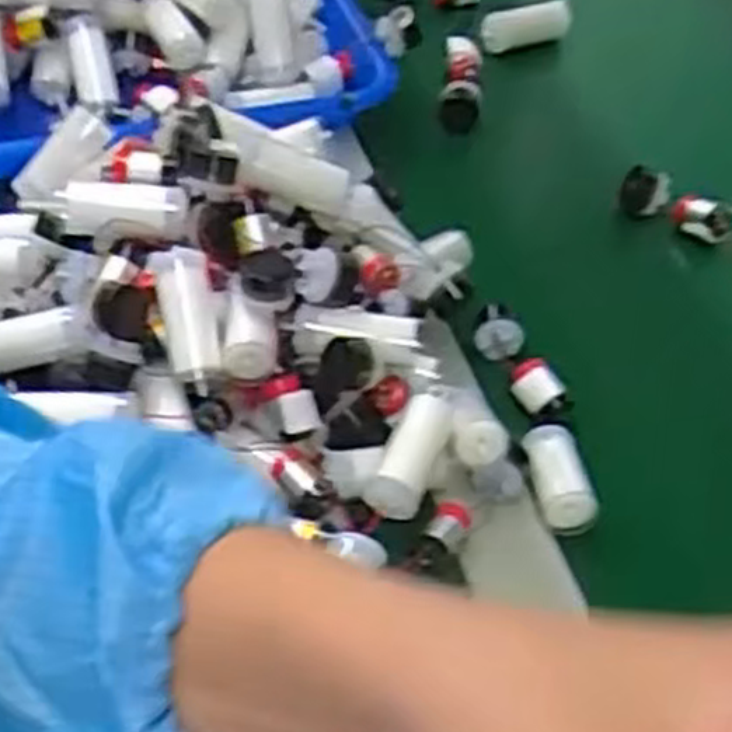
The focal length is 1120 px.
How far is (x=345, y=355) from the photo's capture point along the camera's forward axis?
459 mm

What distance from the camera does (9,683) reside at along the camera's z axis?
292mm

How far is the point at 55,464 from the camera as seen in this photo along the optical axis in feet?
0.942

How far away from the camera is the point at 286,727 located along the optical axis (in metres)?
0.267

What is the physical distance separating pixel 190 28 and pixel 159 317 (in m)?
0.230

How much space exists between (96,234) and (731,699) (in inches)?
13.11

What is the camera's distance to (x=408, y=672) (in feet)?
0.786

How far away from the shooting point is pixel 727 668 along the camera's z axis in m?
0.237

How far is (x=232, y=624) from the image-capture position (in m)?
0.268

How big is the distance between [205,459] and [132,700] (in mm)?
70

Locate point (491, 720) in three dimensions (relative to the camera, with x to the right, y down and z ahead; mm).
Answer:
(26, 74, 228)

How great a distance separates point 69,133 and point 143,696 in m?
0.345

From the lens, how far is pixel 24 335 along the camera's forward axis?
0.461m

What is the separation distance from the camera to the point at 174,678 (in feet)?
0.911

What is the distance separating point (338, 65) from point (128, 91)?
0.117m

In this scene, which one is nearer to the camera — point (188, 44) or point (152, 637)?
point (152, 637)

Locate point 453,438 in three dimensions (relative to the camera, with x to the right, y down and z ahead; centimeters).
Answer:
(3.4, 3.0, 45.6)

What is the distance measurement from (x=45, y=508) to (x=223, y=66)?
40.3 centimetres

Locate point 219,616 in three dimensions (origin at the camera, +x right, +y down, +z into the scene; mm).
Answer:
(-36, 62, 270)
